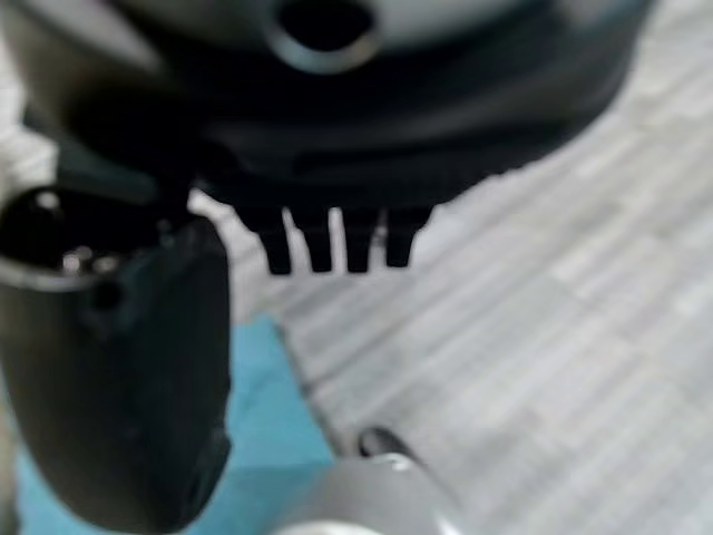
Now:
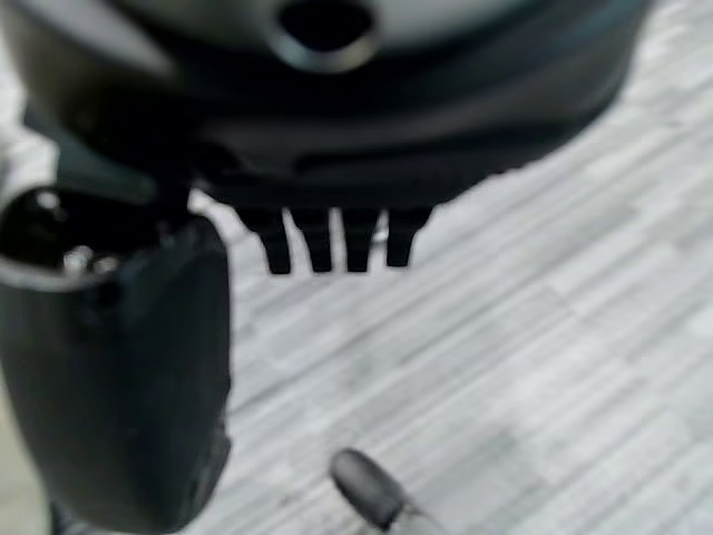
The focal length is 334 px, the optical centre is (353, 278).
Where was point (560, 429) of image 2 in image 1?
[574, 403]
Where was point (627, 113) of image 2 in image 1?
[608, 121]
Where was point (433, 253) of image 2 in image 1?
[445, 251]
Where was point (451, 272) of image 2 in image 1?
[463, 267]
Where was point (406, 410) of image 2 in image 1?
[432, 395]
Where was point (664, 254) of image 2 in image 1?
[650, 245]
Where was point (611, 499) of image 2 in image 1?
[623, 463]
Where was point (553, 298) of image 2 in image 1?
[557, 287]
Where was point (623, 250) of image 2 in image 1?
[614, 242]
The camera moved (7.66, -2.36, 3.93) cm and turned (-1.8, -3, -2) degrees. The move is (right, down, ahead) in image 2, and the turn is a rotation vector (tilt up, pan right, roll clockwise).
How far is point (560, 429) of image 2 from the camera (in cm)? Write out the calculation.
Same point in image 1: (574, 403)
Lens distortion: small
Without the rotation = (574, 403) rotated by (1.8, 3, 2) degrees = (593, 404)
Parallax in x = 593 − 560 = 33 px
Pixels from centre = 593 − 353 = 240 px
Depth = (focal length × move right − pixels from centre × move ahead) / parallax = (334 × 7.66 − 240 × 3.93) / 33 = (2558.44 − 943.2) / 33 = 1615.24 / 33 = 48.9 cm
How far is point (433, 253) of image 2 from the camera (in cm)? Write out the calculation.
Same point in image 1: (445, 251)
Lens distortion: small
Without the rotation = (445, 251) rotated by (1.8, 3, 2) degrees = (466, 243)
Parallax in x = 466 − 433 = 33 px
Pixels from centre = 466 − 353 = 113 px
Depth = (focal length × move right − pixels from centre × move ahead) / parallax = (334 × 7.66 − 113 × 3.93) / 33 = (2558.44 − 444.09) / 33 = 2114.35 / 33 = 64.1 cm
